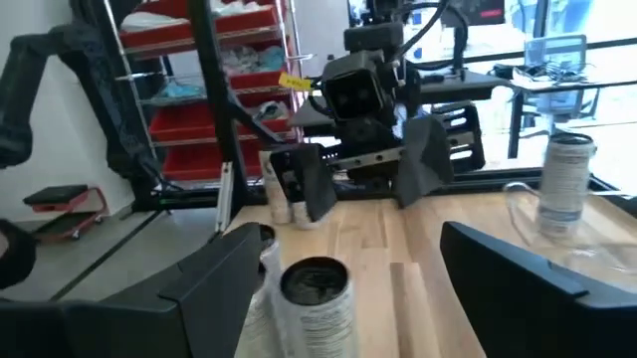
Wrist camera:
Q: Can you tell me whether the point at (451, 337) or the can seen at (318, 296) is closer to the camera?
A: The can seen at (318, 296)
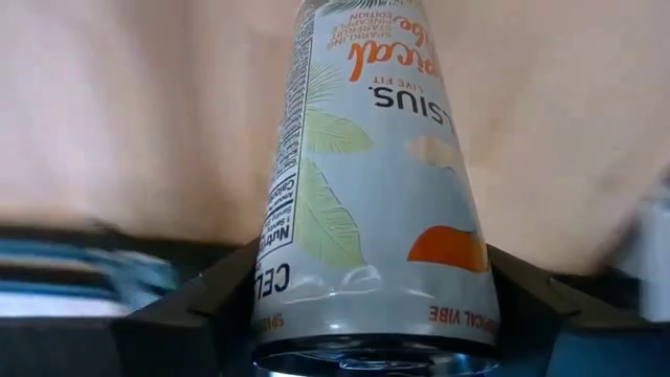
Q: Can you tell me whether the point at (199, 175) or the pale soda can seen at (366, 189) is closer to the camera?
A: The pale soda can seen at (366, 189)
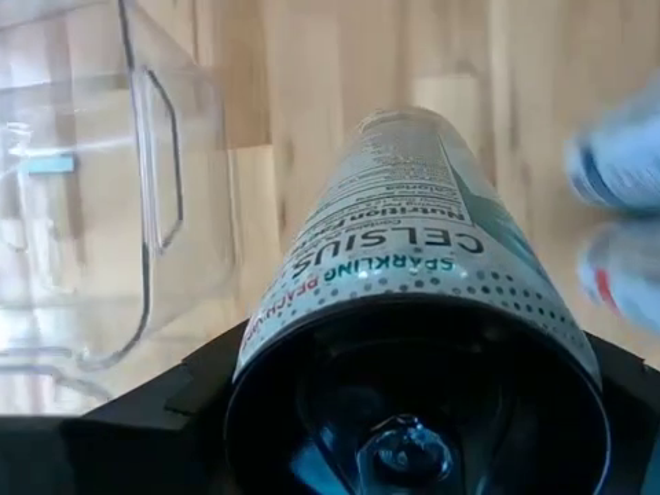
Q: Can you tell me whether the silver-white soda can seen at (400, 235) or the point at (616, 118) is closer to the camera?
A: The silver-white soda can seen at (400, 235)
